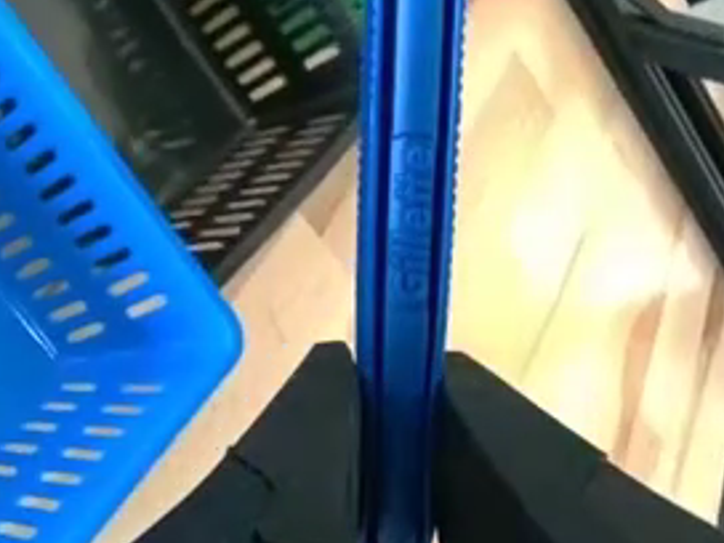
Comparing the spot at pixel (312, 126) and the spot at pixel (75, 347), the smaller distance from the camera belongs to the spot at pixel (75, 347).
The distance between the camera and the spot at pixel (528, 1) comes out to 0.466 m.
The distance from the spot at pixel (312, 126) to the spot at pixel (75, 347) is 0.098 m.
